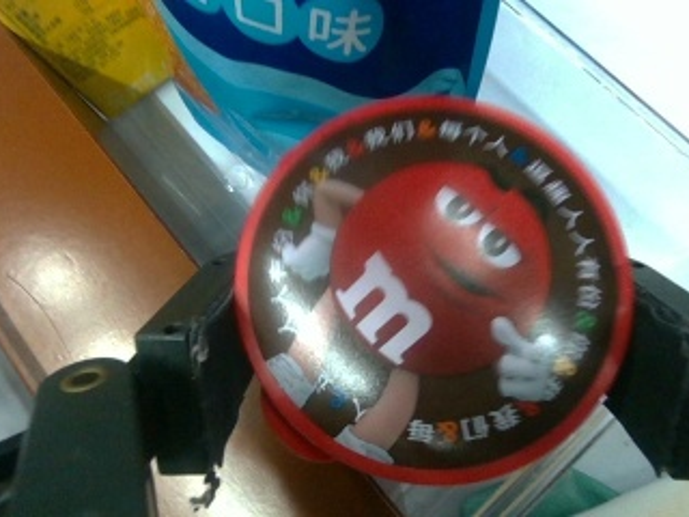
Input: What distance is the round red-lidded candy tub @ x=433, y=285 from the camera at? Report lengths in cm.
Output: Approximately 7.6 cm.
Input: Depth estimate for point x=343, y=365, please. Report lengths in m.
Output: It's roughly 0.074 m from the lens.
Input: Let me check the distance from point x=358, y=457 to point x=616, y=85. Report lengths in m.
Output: Just about 0.197 m.
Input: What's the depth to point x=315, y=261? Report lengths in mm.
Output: 78 mm, roughly.
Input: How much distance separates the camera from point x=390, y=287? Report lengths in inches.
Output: It's 3.0 in away.
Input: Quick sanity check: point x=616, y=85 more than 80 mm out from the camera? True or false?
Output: True.
